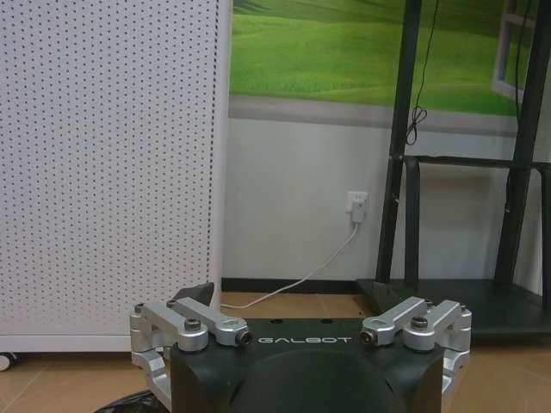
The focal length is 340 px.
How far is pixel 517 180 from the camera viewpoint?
4.277 ft

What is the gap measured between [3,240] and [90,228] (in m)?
0.19

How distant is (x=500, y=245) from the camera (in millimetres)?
1367

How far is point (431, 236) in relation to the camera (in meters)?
1.43

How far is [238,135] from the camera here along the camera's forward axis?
1285mm

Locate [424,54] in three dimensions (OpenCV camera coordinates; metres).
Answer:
(0.568, -0.603, 1.304)

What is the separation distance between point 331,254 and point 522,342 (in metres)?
0.70

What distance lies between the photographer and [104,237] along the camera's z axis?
0.78m

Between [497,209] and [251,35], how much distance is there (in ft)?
4.04

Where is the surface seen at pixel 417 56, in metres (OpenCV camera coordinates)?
(0.536, -0.594, 1.300)

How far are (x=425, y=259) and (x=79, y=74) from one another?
1.37 metres

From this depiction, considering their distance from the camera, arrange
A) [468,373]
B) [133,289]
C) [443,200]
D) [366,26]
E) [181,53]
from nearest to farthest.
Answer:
[181,53], [133,289], [468,373], [366,26], [443,200]

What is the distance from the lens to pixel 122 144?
75.4cm

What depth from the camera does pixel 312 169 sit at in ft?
4.38

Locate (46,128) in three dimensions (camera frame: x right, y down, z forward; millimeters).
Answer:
(-506, -178, 731)

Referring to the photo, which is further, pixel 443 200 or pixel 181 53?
pixel 443 200

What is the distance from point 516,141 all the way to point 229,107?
3.665 ft

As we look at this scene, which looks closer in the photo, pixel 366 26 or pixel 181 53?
pixel 181 53

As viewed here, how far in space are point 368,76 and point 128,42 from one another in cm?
89.7

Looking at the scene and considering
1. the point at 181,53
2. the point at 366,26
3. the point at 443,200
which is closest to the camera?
the point at 181,53

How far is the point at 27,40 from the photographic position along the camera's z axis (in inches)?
27.57

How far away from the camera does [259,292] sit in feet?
4.53

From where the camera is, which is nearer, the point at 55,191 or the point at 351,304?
the point at 55,191
